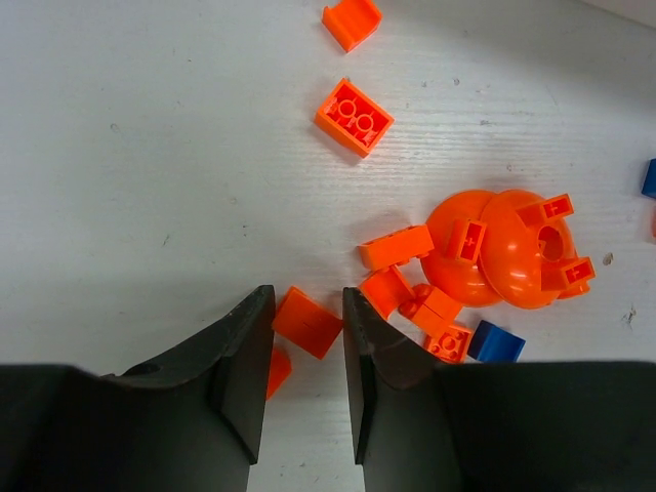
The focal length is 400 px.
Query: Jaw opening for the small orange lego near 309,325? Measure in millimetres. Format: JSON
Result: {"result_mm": 16}
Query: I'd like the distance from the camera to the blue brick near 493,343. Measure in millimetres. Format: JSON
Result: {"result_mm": 157}
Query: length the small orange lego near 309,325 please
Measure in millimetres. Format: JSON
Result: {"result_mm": 23}
